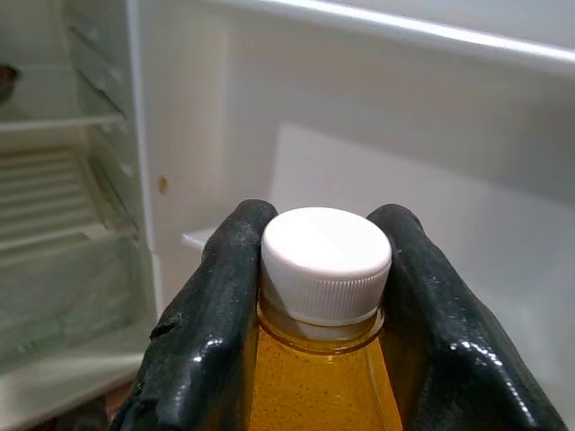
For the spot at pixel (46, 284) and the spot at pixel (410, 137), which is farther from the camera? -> the spot at pixel (46, 284)
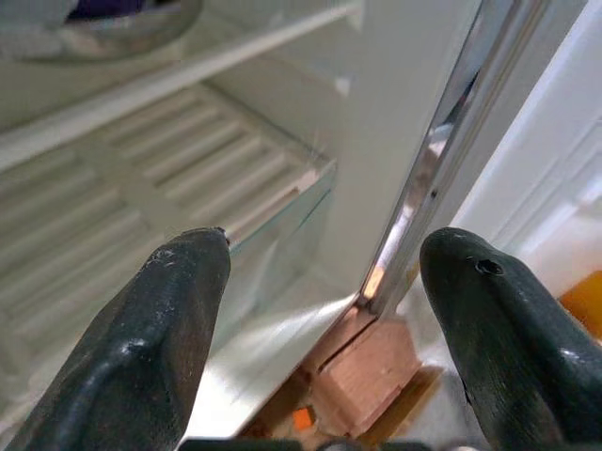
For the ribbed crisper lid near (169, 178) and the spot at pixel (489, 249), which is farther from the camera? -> the ribbed crisper lid near (169, 178)
